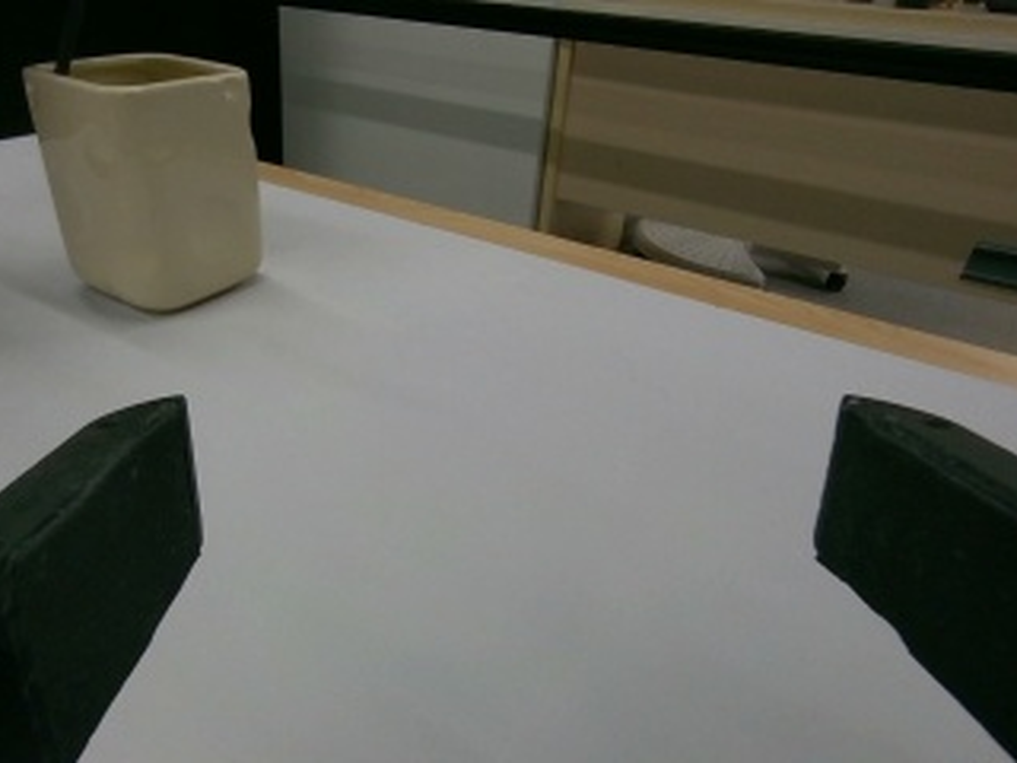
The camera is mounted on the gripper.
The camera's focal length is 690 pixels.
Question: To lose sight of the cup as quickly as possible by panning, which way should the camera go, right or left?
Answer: right

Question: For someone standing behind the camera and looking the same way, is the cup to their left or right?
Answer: left

